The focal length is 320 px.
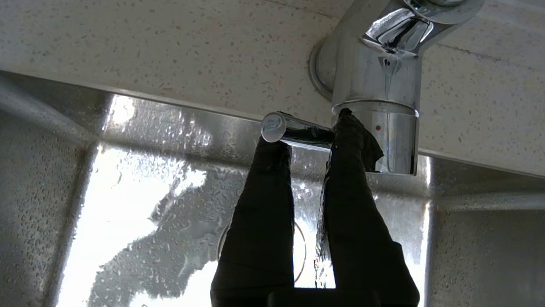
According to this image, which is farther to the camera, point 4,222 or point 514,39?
point 4,222

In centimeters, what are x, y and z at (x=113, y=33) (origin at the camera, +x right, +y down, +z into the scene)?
(-10.5, -7.9, 21.1)

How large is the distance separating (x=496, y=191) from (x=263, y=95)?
0.280 m

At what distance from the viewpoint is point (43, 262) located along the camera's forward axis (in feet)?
1.111

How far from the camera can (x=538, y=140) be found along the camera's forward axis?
0.254 metres

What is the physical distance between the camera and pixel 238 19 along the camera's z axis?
0.727ft

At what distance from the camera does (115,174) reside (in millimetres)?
385

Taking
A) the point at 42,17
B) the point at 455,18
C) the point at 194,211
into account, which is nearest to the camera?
the point at 455,18

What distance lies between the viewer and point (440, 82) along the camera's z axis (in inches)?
9.51

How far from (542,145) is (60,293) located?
0.496m

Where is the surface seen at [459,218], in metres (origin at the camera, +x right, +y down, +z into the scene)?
(0.237, 0.082, 0.410)

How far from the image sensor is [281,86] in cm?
22.3

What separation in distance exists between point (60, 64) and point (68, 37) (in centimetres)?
1.8

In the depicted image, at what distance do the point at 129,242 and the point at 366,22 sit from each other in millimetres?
363

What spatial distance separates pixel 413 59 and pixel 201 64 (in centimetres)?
13.3

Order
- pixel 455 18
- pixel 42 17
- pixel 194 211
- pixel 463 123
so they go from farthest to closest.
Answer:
pixel 194 211 → pixel 463 123 → pixel 42 17 → pixel 455 18

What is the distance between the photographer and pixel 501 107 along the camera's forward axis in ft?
0.818

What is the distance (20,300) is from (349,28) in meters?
0.387

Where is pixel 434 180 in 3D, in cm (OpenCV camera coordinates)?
(16.5, 2.7, 33.1)

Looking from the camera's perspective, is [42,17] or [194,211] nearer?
[42,17]

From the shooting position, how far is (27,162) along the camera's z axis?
0.283 metres

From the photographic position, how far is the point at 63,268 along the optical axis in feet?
1.199

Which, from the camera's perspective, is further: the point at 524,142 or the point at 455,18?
the point at 524,142
